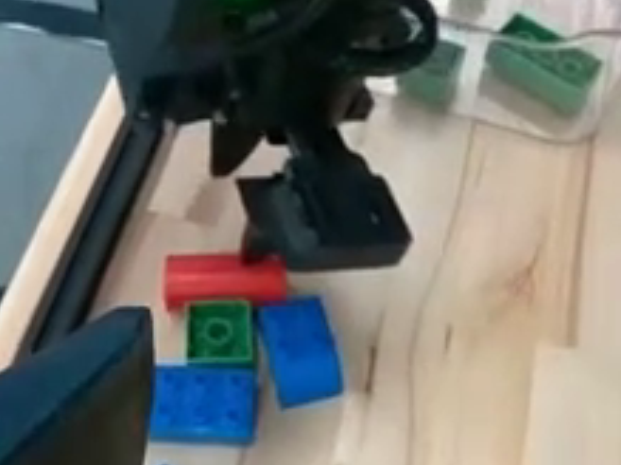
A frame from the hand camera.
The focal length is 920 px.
Operator: Can you tell how far the surface at x=494, y=233 is from the camera?
Robot: In camera coordinates, the surface at x=494, y=233 has a depth of 0.506 m.
Operator: How far is the surface at x=543, y=318 from where the picture was taken?
Robot: The distance from the camera to the surface at x=543, y=318 is 0.480 m.
Operator: is the surface at x=174, y=287 further away than 0.7 m from cam
Return a boolean.
Robot: false
Operator: Tell me the distance between the camera and the surface at x=58, y=440.
Robot: The camera depth at the surface at x=58, y=440 is 0.077 m.
